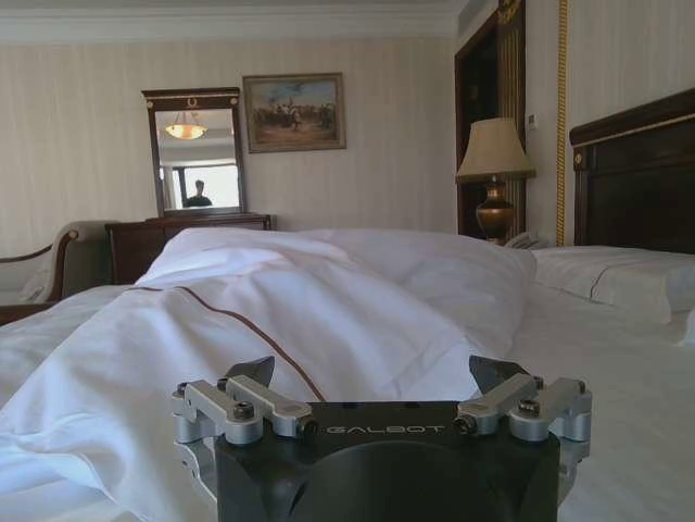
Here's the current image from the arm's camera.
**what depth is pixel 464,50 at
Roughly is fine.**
330 centimetres.

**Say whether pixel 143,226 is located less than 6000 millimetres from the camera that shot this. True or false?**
True.

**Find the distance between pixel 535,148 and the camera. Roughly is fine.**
238 centimetres.

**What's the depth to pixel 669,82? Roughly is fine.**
149 centimetres.

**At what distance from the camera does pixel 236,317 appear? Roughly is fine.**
36 centimetres.

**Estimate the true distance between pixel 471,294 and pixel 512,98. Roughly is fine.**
227 centimetres.

